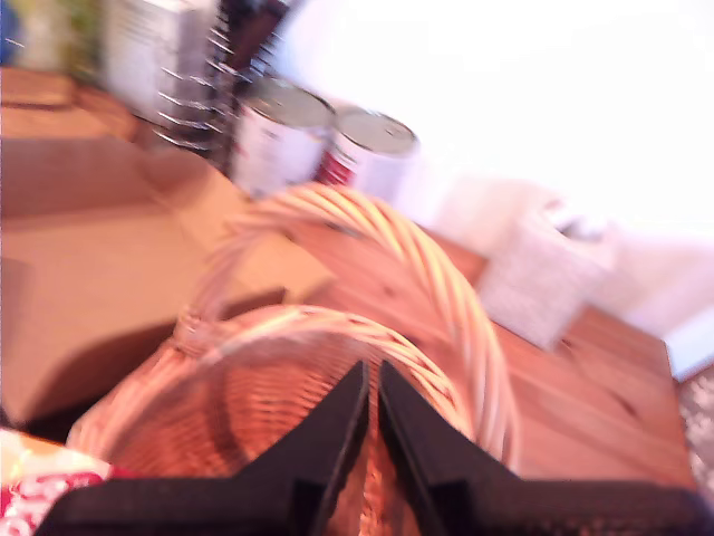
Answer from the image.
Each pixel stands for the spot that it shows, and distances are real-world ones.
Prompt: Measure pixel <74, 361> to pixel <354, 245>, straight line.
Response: Approx. 372 millimetres

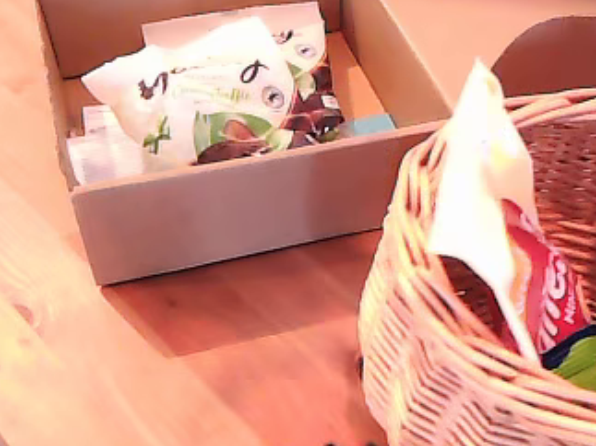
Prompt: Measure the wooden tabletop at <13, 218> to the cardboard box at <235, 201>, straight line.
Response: Approx. 146 millimetres

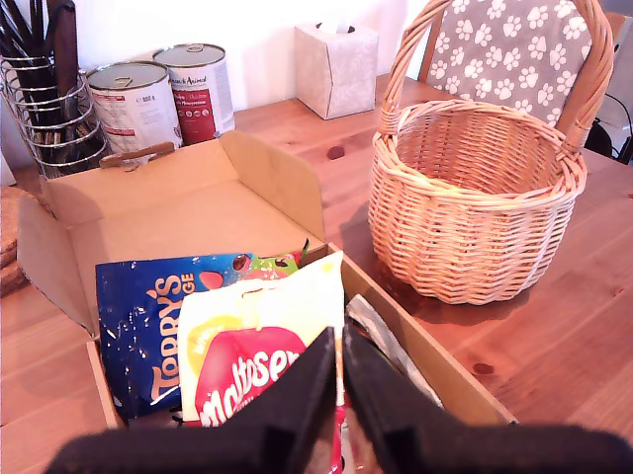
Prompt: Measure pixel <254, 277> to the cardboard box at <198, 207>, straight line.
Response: Approx. 183 millimetres

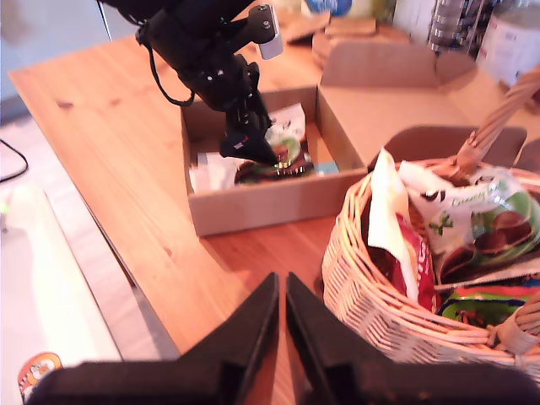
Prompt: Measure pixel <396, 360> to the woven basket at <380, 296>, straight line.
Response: Approx. 61 millimetres

